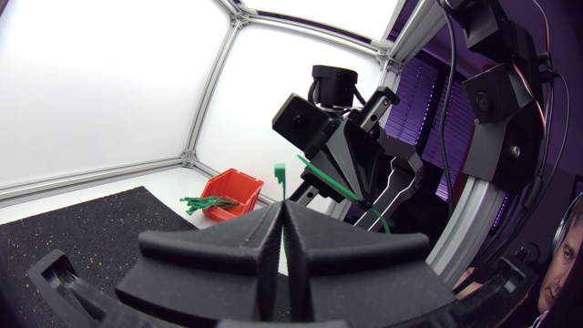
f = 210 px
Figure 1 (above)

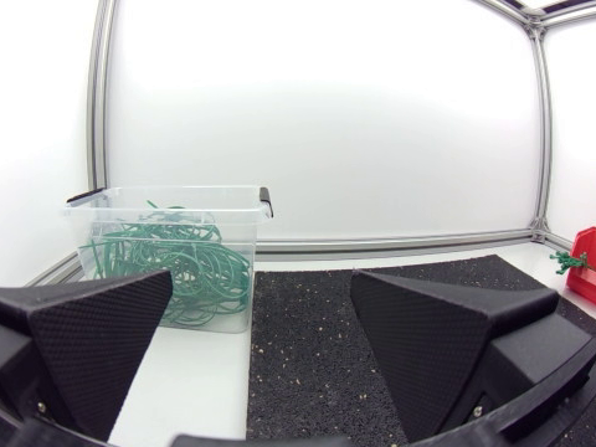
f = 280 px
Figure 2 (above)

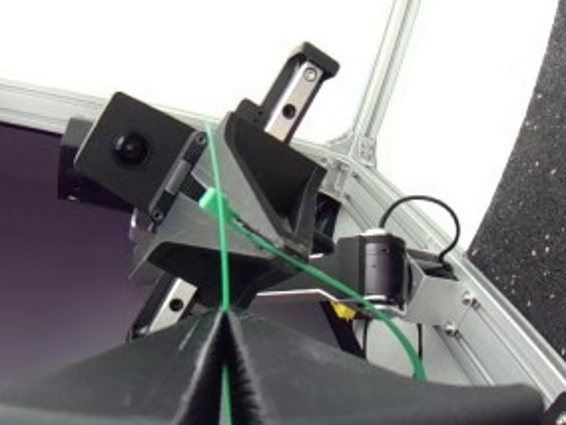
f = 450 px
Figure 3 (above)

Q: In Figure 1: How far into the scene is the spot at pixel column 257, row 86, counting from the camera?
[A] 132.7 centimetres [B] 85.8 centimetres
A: [B] 85.8 centimetres
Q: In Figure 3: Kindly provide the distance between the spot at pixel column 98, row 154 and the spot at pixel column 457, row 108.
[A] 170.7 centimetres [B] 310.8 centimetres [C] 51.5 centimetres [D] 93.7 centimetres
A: [C] 51.5 centimetres
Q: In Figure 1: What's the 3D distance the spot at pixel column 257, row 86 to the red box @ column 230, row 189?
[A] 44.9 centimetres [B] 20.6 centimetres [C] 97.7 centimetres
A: [A] 44.9 centimetres
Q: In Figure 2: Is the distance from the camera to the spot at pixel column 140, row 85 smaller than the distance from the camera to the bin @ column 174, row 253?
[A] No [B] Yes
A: [A] No
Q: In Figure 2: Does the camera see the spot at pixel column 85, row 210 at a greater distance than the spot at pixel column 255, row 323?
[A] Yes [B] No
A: [B] No
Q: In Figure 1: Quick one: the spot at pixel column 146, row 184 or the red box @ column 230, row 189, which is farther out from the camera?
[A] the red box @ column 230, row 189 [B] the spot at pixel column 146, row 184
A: [A] the red box @ column 230, row 189
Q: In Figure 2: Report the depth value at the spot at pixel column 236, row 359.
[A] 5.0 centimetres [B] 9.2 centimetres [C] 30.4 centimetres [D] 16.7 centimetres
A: [C] 30.4 centimetres
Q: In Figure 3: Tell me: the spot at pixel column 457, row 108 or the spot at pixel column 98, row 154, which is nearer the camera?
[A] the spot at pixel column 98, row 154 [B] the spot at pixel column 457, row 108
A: [A] the spot at pixel column 98, row 154
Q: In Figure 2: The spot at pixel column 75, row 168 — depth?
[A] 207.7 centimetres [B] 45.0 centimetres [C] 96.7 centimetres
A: [B] 45.0 centimetres
